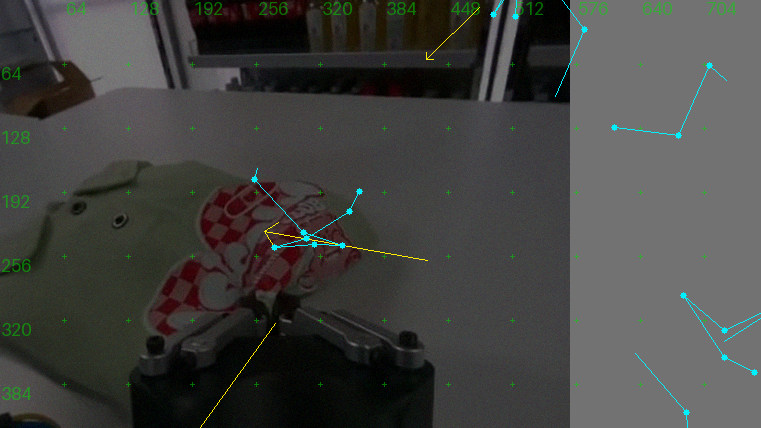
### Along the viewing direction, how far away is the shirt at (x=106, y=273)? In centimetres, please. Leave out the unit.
29.1

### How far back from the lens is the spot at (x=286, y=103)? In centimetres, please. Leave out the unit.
57.3

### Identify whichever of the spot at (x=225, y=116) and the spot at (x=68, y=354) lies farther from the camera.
spot at (x=225, y=116)

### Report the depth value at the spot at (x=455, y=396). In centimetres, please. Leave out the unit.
20.1

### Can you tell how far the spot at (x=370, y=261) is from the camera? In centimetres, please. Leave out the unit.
28.8

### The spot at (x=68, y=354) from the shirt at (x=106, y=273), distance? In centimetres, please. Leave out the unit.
6.8

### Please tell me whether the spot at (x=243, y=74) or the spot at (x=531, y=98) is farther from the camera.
spot at (x=243, y=74)

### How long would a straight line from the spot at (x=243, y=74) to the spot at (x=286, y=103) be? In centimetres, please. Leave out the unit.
109.0

